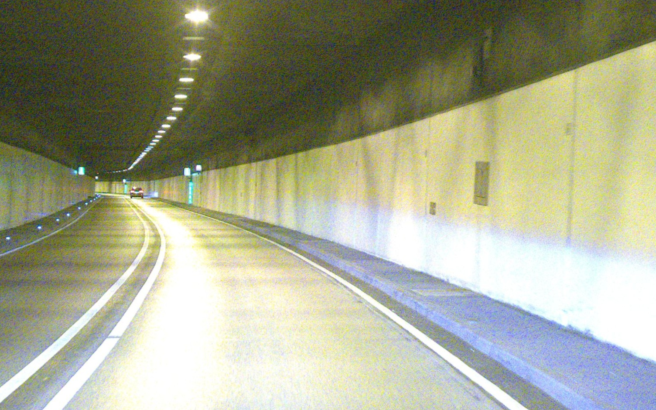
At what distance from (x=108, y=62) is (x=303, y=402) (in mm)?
30923

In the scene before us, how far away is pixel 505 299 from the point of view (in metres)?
18.9

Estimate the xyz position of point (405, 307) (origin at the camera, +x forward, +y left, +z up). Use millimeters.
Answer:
(19498, -1010, -1331)

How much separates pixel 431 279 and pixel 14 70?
77.3 ft

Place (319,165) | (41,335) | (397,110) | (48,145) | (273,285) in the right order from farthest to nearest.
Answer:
(48,145) → (319,165) → (397,110) → (273,285) → (41,335)

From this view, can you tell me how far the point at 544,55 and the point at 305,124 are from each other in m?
35.9

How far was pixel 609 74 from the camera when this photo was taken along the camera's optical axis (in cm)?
1417

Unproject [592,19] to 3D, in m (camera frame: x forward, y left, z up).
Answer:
(15.08, -2.66, 1.85)

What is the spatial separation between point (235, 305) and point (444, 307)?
2.96 m

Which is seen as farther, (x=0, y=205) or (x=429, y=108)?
(x=0, y=205)

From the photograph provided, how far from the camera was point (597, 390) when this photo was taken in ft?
35.2

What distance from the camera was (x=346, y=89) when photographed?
135 feet

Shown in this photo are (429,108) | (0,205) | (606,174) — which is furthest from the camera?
(0,205)

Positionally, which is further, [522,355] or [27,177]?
[27,177]

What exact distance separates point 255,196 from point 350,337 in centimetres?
5891

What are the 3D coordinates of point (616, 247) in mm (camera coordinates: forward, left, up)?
(13622, -2618, -389)

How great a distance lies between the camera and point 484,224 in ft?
67.9

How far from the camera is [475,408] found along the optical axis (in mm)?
10577

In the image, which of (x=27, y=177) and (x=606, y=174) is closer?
(x=606, y=174)

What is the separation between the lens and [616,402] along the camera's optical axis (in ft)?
33.2

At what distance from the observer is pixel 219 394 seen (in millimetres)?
10950

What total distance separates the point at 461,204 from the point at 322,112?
82.0ft

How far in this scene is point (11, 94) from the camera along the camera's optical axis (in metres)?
44.3
